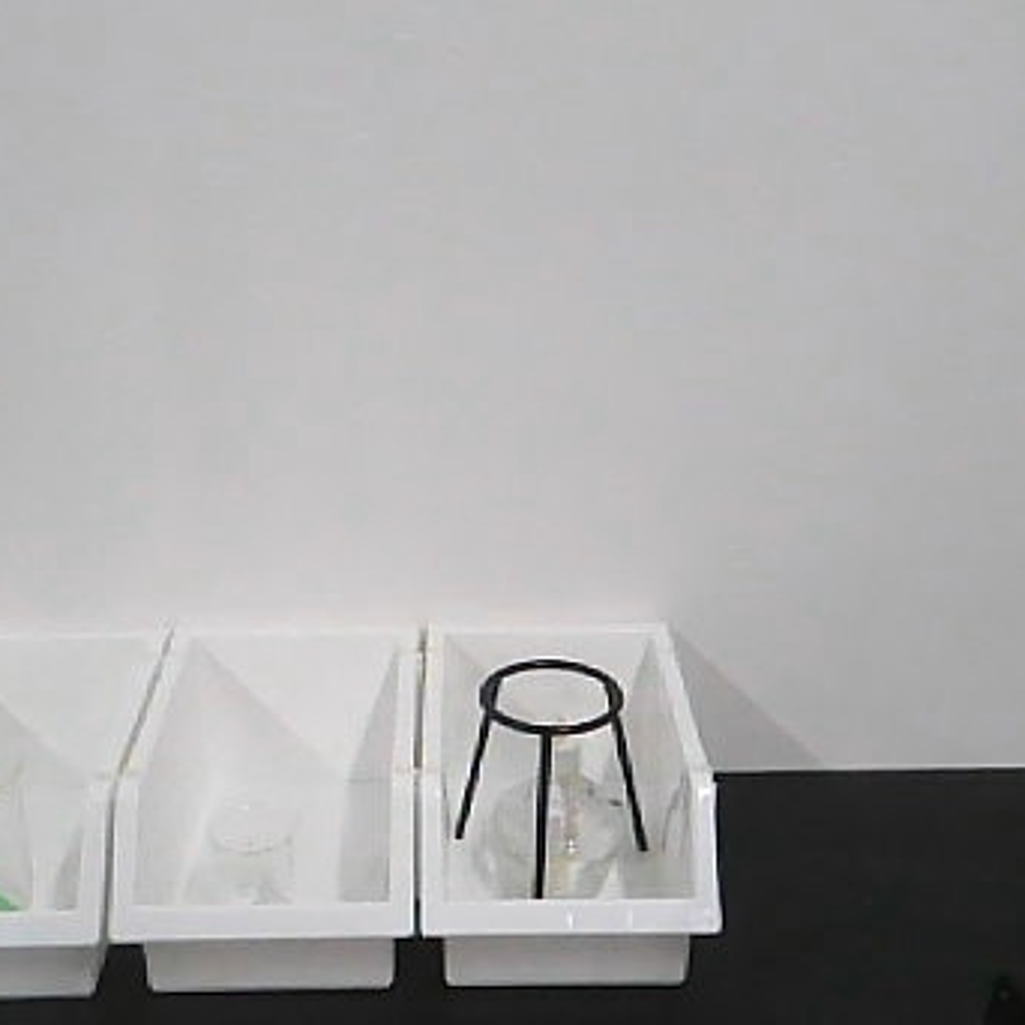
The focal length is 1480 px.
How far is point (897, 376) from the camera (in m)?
0.88
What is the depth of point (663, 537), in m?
0.92
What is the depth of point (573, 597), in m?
0.94
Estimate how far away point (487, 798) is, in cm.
94.6
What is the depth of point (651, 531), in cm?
91.9
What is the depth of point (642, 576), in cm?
92.7
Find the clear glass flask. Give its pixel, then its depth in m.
(588, 834), 0.874 m
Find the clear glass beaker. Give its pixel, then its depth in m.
(250, 837), 0.902 m
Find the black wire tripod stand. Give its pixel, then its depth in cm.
(546, 699), 94.5 cm
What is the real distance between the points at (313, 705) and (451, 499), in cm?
16.2
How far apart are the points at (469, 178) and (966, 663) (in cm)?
44.6
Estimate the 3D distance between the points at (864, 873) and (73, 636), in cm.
51.0
